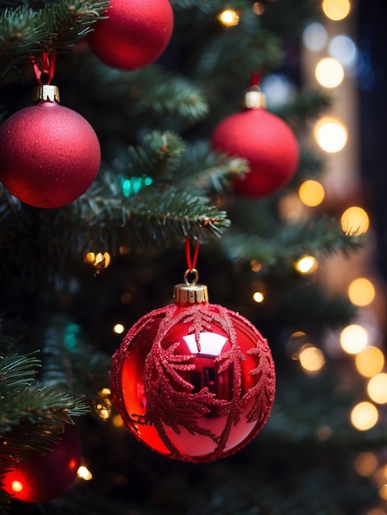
Is the red christmas ornament near <193, 378> more than 60 millimeters in width? Answer: Yes
Is the gold ornament cap near <190, 290> more than 40 millimeters in width? Answer: No
Please report the distance between the lens and the pine branch near <292, 243>. Answer: 585 millimeters
Please tell me the depth of the gold ornament cap near <190, 290> as seen from the camera. Answer: 436 millimeters
